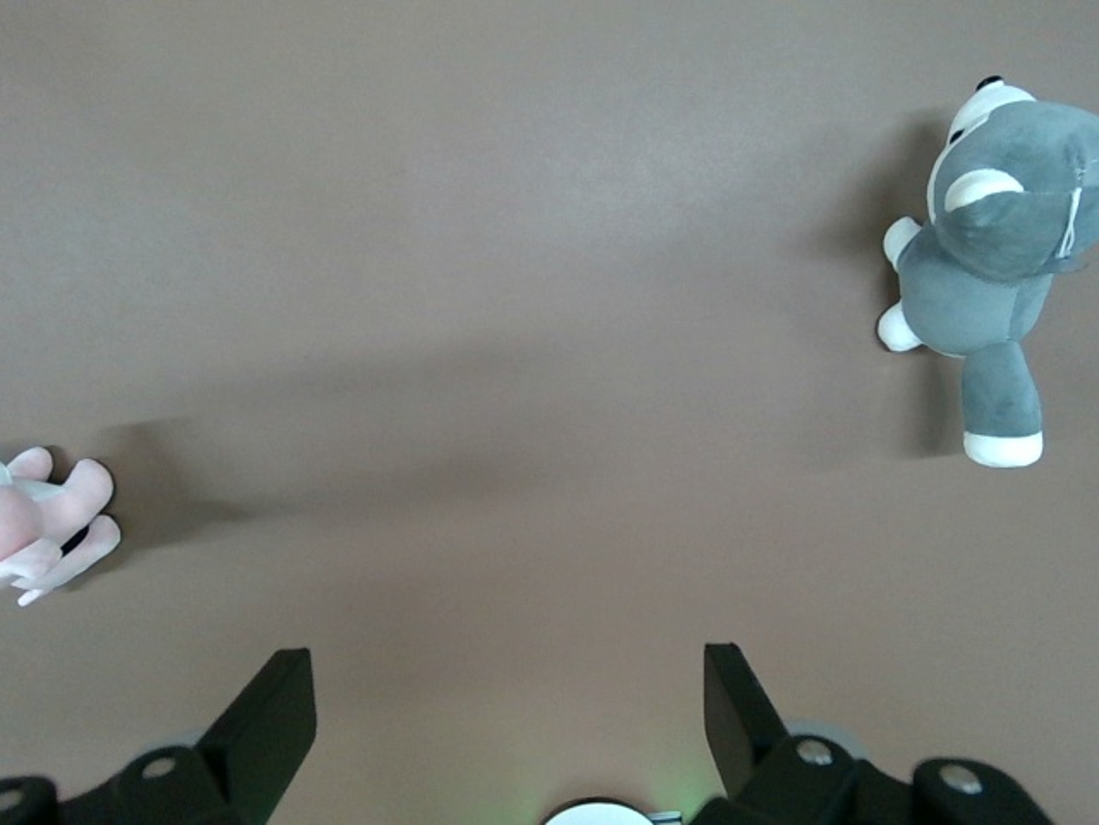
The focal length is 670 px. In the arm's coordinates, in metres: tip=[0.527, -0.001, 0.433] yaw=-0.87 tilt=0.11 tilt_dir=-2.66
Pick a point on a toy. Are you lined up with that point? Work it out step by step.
Toy: at (1013, 188)
Going straight down, the gripper lands at: (548, 373)
Offset right in the picture ≈ 0.295 m
Offset up in the picture ≈ 0.137 m
Picture right, in the arm's axes = (cos(yaw), sin(yaw)) = (cos(-0.87), sin(-0.87)) = (0.645, -0.764)
Picture up, in the arm's axes = (-sin(yaw), cos(yaw)) = (0.764, 0.645)
Move = offset right × picture right + offset up × picture up = 0.295 × (0.645, -0.764) + 0.137 × (0.764, 0.645) = (0.295, -0.137) m
Goal = tip + move = (0.527, -0.001) + (0.295, -0.137) = (0.822, -0.138) m
Length of the move = √(0.295² + (-0.137)²) = 0.325 m
Lined up (within 0.02 m)? 0.325 ≥ 0.02, so no
